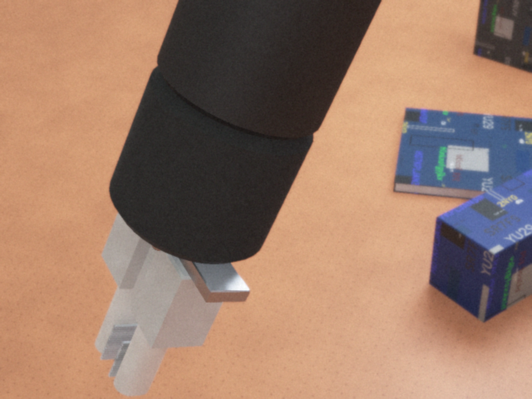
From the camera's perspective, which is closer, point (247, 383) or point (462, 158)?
point (247, 383)

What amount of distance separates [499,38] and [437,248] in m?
0.449

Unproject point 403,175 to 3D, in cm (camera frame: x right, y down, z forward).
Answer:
(13.7, -2.4, 95.4)

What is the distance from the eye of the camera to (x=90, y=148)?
1.025 m

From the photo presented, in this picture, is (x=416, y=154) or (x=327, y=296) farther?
(x=416, y=154)

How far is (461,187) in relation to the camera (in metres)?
0.936

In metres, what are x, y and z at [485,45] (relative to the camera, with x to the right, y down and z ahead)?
(0.271, -0.190, 1.179)

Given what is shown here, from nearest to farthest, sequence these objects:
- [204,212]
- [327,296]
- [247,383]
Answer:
[204,212], [247,383], [327,296]

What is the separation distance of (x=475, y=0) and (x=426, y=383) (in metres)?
0.751

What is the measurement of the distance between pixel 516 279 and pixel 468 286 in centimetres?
4.1

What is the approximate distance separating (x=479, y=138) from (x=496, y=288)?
273mm

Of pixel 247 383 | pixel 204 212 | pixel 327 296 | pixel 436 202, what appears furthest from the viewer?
pixel 436 202

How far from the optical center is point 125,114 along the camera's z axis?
3.559 feet

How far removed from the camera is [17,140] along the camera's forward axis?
104.1cm

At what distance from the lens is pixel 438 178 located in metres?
0.950

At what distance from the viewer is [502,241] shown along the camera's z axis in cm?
76.4

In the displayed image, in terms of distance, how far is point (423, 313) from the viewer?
80.3cm

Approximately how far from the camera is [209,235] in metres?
0.353

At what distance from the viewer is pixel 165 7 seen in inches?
52.31

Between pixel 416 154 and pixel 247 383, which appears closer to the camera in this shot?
pixel 247 383

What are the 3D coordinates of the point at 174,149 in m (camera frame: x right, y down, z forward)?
(-0.032, -0.018, 0.339)

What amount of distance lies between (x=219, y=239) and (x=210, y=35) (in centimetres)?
7.8

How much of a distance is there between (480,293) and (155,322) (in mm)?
460
